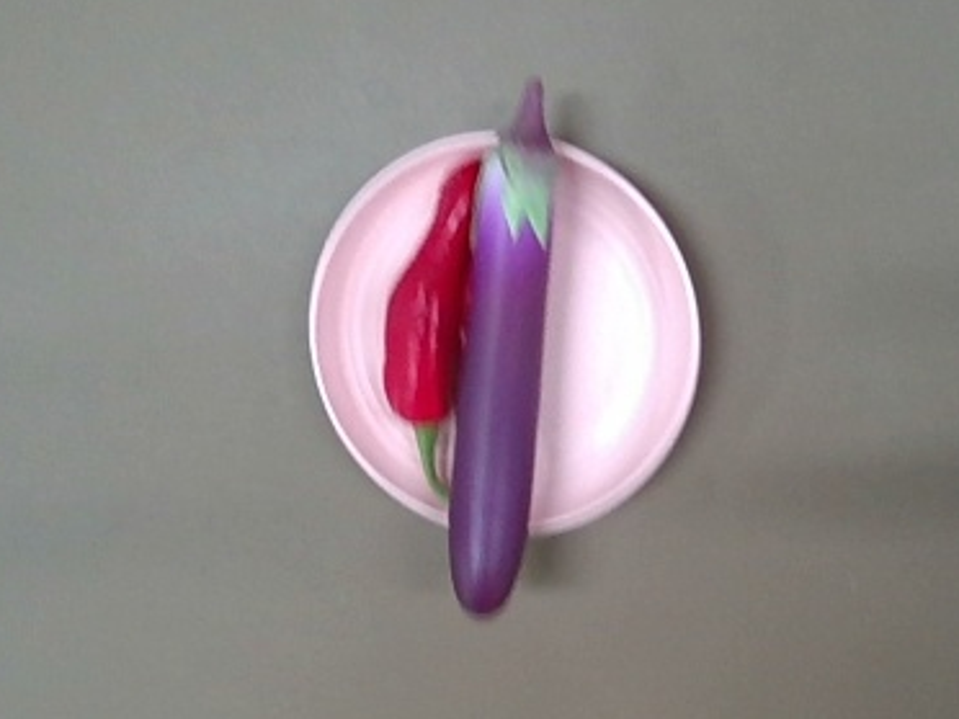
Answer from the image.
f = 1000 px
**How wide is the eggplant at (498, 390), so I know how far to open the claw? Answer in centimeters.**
3.6 cm

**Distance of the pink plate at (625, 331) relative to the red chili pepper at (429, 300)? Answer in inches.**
3.9 in

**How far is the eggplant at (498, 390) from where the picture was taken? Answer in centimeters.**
46.4 cm

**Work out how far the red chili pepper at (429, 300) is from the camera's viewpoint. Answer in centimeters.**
47.7 cm

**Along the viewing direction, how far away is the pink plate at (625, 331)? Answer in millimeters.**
502 mm

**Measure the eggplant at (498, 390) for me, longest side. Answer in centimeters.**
24.5 cm

